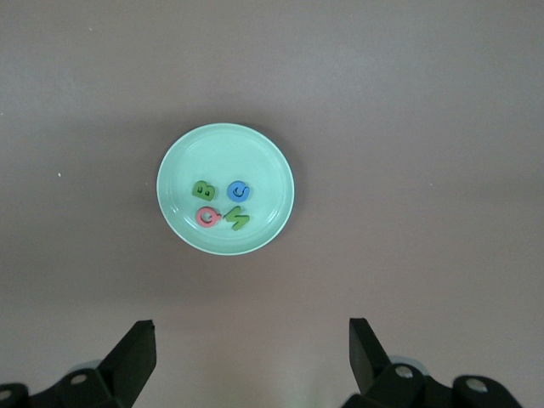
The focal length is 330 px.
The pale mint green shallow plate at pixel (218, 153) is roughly 19.8 cm across.
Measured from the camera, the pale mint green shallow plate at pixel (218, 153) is 47.8 cm away.
